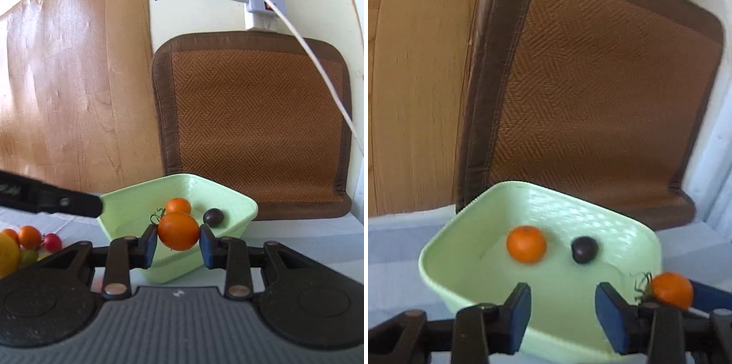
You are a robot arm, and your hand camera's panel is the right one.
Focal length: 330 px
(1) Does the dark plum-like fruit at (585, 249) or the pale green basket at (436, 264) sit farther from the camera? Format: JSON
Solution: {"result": "dark plum-like fruit"}
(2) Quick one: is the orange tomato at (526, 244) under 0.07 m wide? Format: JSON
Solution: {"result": true}
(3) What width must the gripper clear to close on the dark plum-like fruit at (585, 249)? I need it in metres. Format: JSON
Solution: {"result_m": 0.028}
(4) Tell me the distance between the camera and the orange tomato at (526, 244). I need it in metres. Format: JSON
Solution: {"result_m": 0.295}
